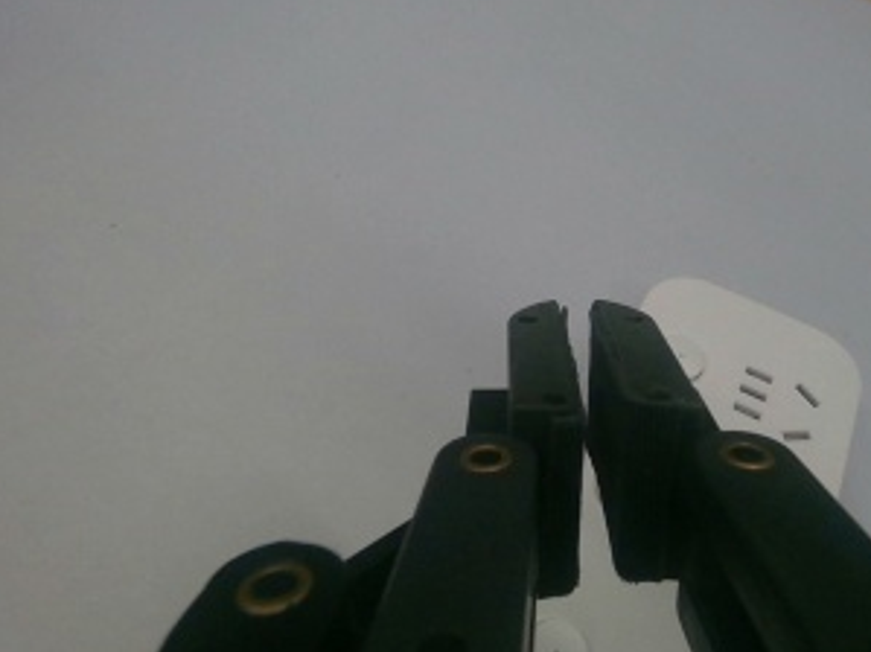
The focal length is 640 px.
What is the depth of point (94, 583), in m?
0.167
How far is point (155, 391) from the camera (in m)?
0.197
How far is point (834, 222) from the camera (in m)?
0.261
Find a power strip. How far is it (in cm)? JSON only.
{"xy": [770, 368], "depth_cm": 18.1}
